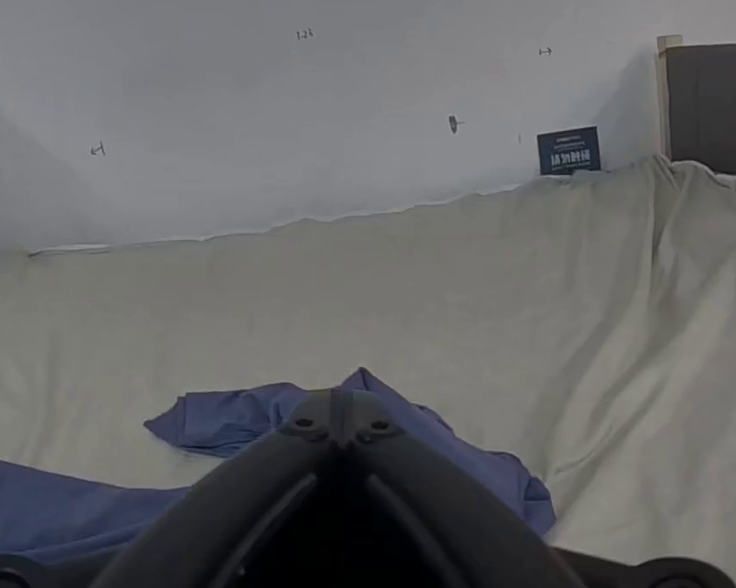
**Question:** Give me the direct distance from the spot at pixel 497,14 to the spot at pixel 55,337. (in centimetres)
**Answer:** Roughly 120.9 cm.

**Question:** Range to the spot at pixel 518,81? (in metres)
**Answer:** The spot at pixel 518,81 sits about 1.145 m away.

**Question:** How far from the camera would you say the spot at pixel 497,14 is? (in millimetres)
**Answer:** 1073 mm or so.

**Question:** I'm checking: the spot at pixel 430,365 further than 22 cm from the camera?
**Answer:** Yes

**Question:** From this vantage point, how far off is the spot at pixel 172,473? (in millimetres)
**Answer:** Depth: 437 mm.

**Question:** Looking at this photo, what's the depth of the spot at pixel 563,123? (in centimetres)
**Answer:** Roughly 118.9 cm from the viewpoint.

